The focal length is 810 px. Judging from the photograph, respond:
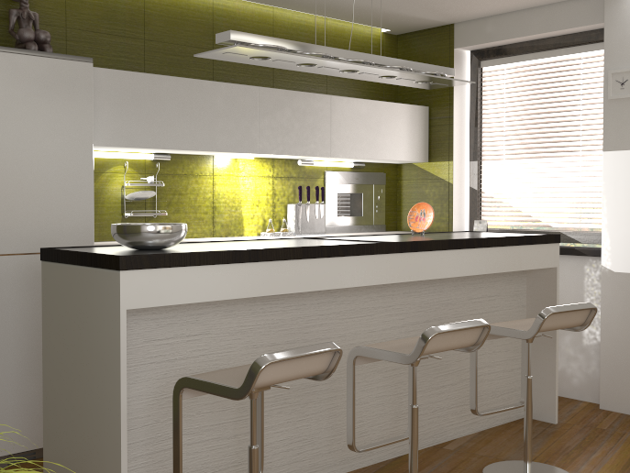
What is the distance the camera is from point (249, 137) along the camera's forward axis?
5144 millimetres

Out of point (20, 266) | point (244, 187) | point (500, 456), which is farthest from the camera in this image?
point (244, 187)

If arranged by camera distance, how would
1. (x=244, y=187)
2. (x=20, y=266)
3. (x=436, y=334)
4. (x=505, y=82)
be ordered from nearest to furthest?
(x=436, y=334)
(x=20, y=266)
(x=244, y=187)
(x=505, y=82)

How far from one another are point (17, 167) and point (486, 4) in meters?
3.31

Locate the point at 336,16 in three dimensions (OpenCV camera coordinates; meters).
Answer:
(0.15, -1.59, 5.87)

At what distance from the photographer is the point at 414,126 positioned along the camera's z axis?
623cm

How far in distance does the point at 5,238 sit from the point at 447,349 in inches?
87.0

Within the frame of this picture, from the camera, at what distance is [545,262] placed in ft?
15.7

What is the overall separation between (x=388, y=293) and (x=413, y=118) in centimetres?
240

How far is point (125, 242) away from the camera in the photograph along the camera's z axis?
127 inches

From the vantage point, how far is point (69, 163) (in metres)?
4.17

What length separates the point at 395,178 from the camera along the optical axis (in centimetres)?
661

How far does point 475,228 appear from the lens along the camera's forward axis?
240 inches

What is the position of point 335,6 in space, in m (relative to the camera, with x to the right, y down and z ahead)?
(0.14, -1.58, 5.59)

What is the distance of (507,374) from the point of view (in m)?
4.93

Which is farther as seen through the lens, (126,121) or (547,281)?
(547,281)

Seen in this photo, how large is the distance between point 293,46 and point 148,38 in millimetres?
1567

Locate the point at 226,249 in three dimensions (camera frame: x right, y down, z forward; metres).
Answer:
(-0.37, 0.05, 3.32)

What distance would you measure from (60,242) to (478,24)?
351 cm

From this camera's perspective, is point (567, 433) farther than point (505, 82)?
No

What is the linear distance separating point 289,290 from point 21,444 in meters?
1.70

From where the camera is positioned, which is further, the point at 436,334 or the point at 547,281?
the point at 547,281

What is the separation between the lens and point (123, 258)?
9.45 ft
